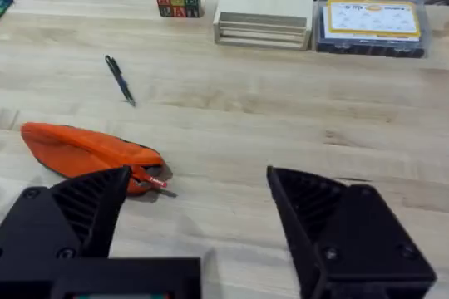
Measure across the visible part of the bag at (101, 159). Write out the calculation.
True size ~ 22.5 cm
Endpoints: (22, 138), (157, 175)
Size in the image = sqrt((157 - 22)**2 + (175 - 138)**2) = 140 px
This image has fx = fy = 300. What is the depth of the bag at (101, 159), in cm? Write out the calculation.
Depth = focal length * true size / size in the image = 300 * 22.5 / 140 = 48.2 cm
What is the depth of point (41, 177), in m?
0.520
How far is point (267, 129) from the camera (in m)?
0.525
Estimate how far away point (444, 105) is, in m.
0.519
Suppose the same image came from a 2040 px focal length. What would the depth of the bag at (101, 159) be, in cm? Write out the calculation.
Depth = focal length * true size / size in the image = 2040 * 22.5 / 140 = 327.9 cm
